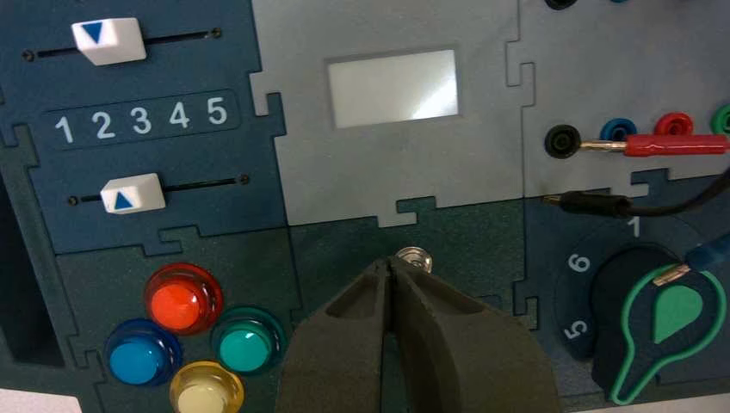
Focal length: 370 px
[request] Tell me: the point at (77,19) or the point at (588,311), which is nearer the camera?
[reply] The nearer one is the point at (77,19).
[request] What depth does the camera see the point at (149,170) at? I need it in cm.
[reply] That's 15.0 centimetres.
[request] For this image, determine the depth of the point at (115,163). I need it in cm.
[reply] Somewhere near 14.9 centimetres.
[request] Find the depth of the point at (620,391). I need it in cm.
[reply] Its depth is about 15.5 centimetres.
